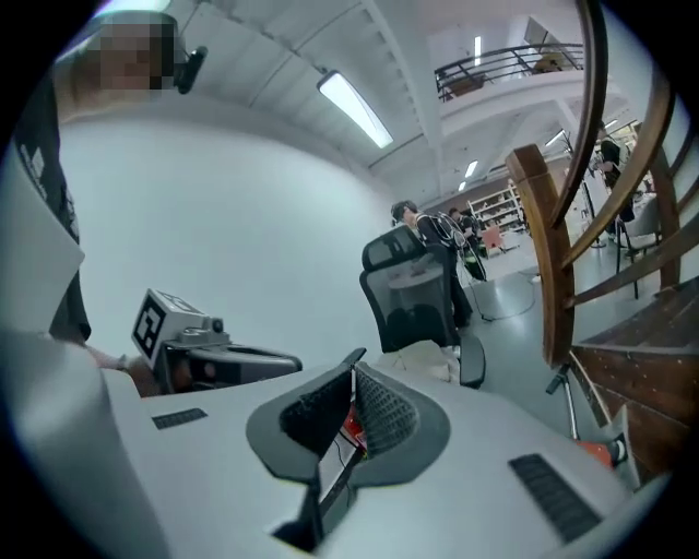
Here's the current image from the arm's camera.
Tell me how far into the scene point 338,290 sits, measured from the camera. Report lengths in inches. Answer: 43.7 inches
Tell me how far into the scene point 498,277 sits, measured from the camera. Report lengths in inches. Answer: 86.3 inches
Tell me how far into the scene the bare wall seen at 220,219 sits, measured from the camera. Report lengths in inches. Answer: 23.6 inches
